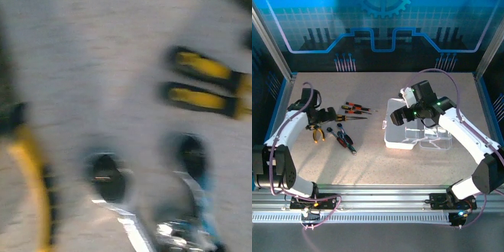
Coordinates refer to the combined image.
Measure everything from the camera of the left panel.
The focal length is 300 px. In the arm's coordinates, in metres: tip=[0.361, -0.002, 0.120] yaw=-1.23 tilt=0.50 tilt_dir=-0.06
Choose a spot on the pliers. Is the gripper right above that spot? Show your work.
Pliers: at (0, 121)
Spot straight below the gripper: (101, 180)
Offset right in the image ≈ -0.059 m
Offset up in the image ≈ 0.036 m
Image right, in the arm's axes = (cos(yaw), sin(yaw)) = (cos(-1.23), sin(-1.23)) = (0.334, -0.942)
Image up, in the arm's axes = (-sin(yaw), cos(yaw)) = (0.942, 0.334)
Move = offset right * image right + offset up * image up = -0.059 * (0.334, -0.942) + 0.036 * (0.942, 0.334) = (0.014, 0.068) m
New position = tip + move = (0.361, -0.002) + (0.014, 0.068) = (0.375, 0.066) m
Length of the move = sqrt(0.014^2 + 0.068^2) = 0.069 m
Lined up (within 0.02 m)? 0.069 >= 0.02, so no
